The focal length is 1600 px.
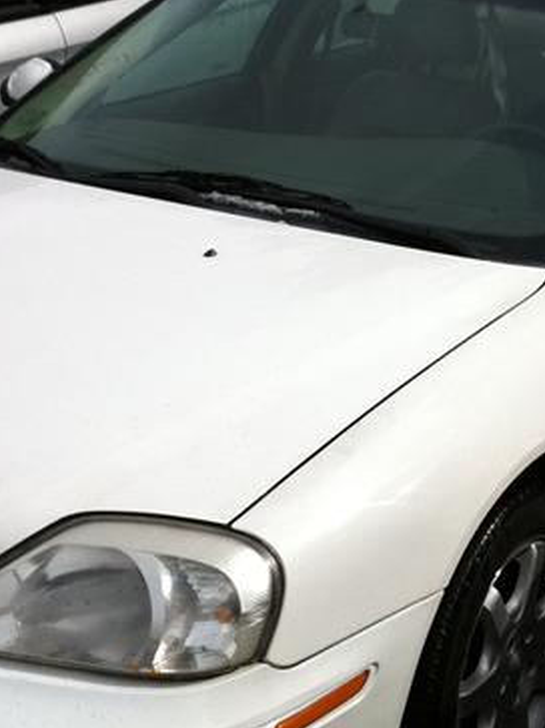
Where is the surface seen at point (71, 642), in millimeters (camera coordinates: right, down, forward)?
(-280, 386, 2315)

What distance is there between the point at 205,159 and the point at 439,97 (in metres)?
0.53

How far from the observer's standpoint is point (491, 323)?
2811 mm

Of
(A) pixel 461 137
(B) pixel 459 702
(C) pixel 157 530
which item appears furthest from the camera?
(A) pixel 461 137

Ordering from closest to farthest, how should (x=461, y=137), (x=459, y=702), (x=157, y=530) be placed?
1. (x=157, y=530)
2. (x=459, y=702)
3. (x=461, y=137)

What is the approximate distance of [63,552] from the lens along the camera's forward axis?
234cm

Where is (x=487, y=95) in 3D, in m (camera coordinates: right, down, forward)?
(0.47, -0.58, 3.43)

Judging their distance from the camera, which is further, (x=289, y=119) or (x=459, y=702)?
(x=289, y=119)

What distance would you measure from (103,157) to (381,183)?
0.64 m

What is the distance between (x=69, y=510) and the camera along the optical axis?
2.36 meters

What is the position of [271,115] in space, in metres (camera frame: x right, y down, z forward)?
(0.00, -0.56, 3.56)

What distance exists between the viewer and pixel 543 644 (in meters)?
2.99

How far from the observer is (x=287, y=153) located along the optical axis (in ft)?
11.2

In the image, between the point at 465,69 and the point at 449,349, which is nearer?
the point at 449,349

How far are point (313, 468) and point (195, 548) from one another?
0.23m

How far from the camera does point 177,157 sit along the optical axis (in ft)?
11.3

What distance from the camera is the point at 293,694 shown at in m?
2.35

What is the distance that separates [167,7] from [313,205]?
1.08 metres

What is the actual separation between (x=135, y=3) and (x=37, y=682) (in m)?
3.43

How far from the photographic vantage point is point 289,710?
7.70ft

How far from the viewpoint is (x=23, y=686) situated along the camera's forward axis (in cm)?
229

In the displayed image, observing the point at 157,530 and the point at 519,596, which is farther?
the point at 519,596

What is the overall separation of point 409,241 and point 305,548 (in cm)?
91
